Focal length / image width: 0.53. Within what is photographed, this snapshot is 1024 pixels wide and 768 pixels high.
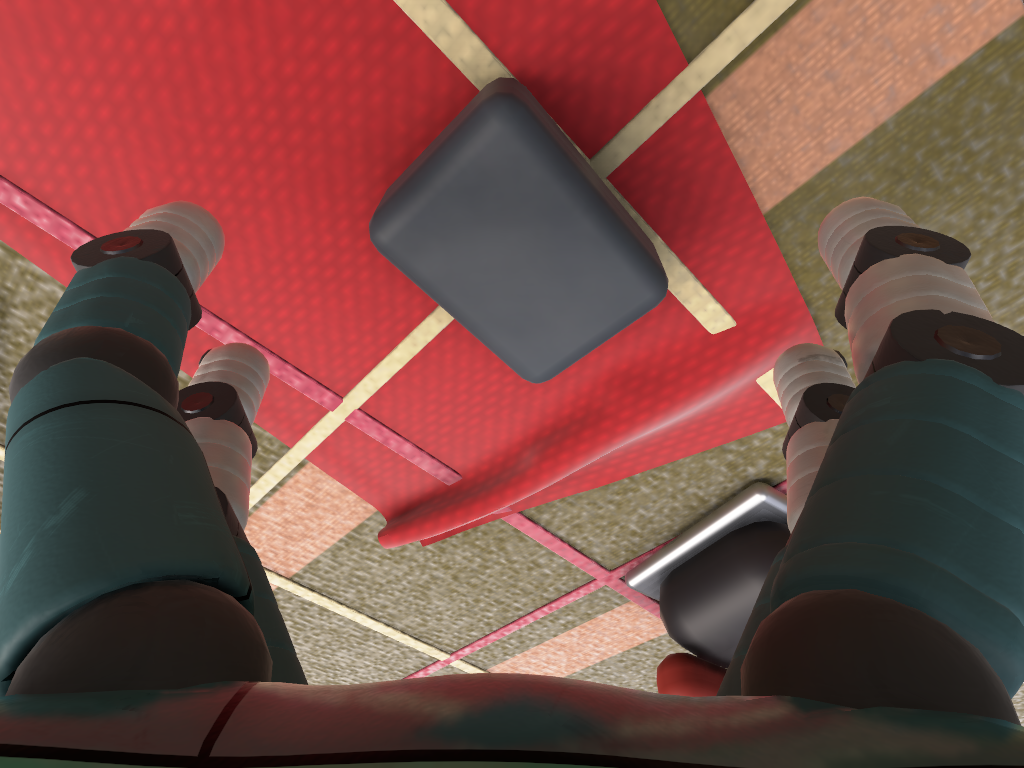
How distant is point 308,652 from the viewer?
0.386 metres

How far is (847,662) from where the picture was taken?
4.1cm

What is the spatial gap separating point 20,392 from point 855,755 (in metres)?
0.089

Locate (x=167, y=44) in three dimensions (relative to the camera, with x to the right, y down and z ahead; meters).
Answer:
(-0.099, -0.098, 0.162)

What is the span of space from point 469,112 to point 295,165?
0.069 metres

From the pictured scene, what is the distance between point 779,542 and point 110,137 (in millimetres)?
304

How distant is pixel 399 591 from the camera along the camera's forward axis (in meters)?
0.337

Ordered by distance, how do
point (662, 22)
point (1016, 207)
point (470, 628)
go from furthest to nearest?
1. point (470, 628)
2. point (1016, 207)
3. point (662, 22)

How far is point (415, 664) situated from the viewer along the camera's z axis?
394 mm

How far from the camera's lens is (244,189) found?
7.38 inches

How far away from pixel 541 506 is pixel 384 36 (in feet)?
0.693

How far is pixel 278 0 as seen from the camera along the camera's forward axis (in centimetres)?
15.5

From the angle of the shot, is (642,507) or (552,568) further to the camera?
(552,568)

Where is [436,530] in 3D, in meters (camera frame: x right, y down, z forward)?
(-0.036, 0.069, 0.265)

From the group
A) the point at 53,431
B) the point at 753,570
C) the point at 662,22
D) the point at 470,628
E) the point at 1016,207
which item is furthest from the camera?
the point at 470,628

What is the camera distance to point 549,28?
15.8 centimetres

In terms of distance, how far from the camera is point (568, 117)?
0.172 meters

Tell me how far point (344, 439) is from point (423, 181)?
0.471 ft

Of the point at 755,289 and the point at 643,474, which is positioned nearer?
the point at 755,289

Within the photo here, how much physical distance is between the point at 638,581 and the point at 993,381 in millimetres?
265

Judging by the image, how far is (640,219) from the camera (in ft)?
0.624

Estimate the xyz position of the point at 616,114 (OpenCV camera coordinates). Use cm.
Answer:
(3.2, -8.2, 17.1)

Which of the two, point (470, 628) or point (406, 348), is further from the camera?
point (470, 628)
